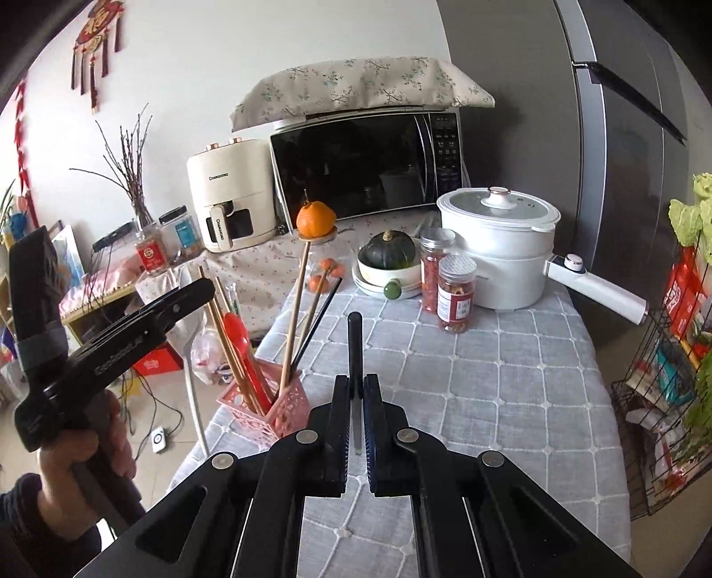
What's the distance from my viewpoint to point column 405, row 100?
453mm
Say which is more distant from the camera: point column 483, row 375 or point column 285, row 230.
point column 285, row 230
Depth of point column 436, row 382 from the viewer?
363mm
Point column 341, row 151 closer than point column 280, row 352? Reply YES or NO.
NO
Find the distance between point column 341, row 151 and point column 285, row 230.
272mm
Point column 483, row 375 from point column 521, row 308, distance?
181mm
Need depth of point column 521, row 308 from the camera.
445mm
